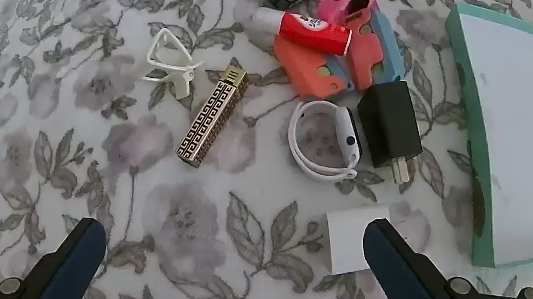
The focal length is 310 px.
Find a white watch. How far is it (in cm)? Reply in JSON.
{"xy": [345, 127], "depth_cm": 18.7}
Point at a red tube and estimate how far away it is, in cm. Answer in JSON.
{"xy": [315, 33], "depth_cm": 20.4}
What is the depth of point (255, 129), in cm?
22.9
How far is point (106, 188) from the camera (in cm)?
23.0
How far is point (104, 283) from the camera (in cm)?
20.3
